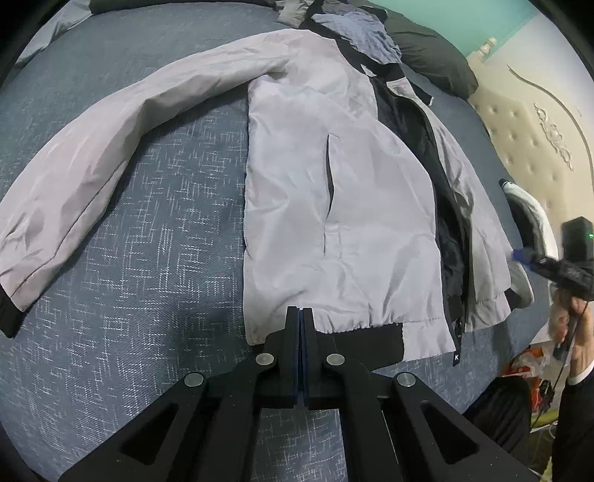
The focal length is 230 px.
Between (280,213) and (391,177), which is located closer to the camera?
(280,213)

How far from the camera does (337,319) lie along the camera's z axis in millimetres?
169

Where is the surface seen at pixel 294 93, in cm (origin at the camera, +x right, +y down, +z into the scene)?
(-0.6, -18.4, 21.9)

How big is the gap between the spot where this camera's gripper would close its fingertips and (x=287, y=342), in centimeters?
4.2

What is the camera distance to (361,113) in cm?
27.9

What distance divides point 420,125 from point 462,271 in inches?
10.90

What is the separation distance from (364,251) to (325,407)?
162 millimetres

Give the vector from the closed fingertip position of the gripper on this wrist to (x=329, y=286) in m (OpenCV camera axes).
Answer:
(0.024, -0.008, 0.051)

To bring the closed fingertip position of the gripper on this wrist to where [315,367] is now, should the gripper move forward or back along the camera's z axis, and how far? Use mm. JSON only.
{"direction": "back", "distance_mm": 55}

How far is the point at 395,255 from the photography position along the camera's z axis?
0.218m

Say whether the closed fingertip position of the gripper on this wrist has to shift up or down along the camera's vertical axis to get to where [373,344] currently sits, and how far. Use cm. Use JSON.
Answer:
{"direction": "down", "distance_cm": 4.1}

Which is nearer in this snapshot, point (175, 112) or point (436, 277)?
point (175, 112)

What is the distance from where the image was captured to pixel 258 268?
0.535 feet

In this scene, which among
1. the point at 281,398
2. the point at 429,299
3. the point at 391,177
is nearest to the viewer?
the point at 281,398

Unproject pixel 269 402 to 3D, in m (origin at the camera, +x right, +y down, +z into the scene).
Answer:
(-0.010, 0.049, 0.063)

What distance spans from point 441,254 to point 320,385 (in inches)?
10.32

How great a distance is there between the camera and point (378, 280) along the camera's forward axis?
199 mm

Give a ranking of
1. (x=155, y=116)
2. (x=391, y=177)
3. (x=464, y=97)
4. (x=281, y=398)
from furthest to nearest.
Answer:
1. (x=464, y=97)
2. (x=391, y=177)
3. (x=155, y=116)
4. (x=281, y=398)

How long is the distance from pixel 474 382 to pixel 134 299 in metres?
0.442

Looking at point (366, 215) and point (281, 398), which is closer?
point (281, 398)

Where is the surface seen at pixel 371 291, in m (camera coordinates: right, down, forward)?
(0.062, 0.034, 0.191)

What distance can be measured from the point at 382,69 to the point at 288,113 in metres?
0.440

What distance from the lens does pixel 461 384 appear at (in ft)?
0.736

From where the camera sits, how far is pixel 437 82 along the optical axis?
0.726 metres

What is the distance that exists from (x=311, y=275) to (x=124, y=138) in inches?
7.42

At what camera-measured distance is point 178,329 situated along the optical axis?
13.8cm

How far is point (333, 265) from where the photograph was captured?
191 mm
